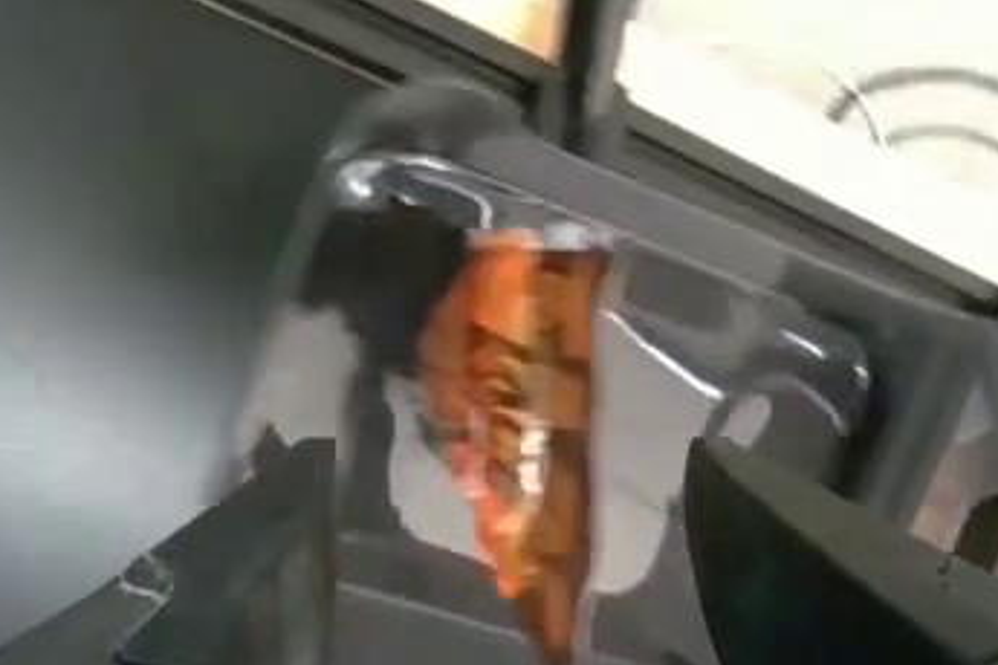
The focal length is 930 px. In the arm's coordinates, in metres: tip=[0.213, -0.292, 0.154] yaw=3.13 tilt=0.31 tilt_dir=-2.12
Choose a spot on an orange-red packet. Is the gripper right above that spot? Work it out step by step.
Orange-red packet: at (525, 423)
Spot straight below the gripper: (383, 332)
Offset right in the picture ≈ 0.020 m
Offset up in the picture ≈ -0.010 m
Picture right, in the arm's axes = (cos(yaw), sin(yaw)) = (cos(3.13), sin(3.13)) = (-1.000, 0.012)
Picture up, in the arm's axes = (-sin(yaw), cos(yaw)) = (-0.012, -1.000)
Move = offset right * picture right + offset up * picture up = 0.020 * (-1.000, 0.012) + (-0.010) * (-0.012, -1.000) = (-0.020, 0.010) m
New position = tip + move = (0.213, -0.292) + (-0.020, 0.010) = (0.193, -0.282) m
Length of the move = sqrt((-0.020)^2 + 0.010^2) = 0.022 m
Lined up (within 0.02 m)? 0.022 >= 0.02, so no
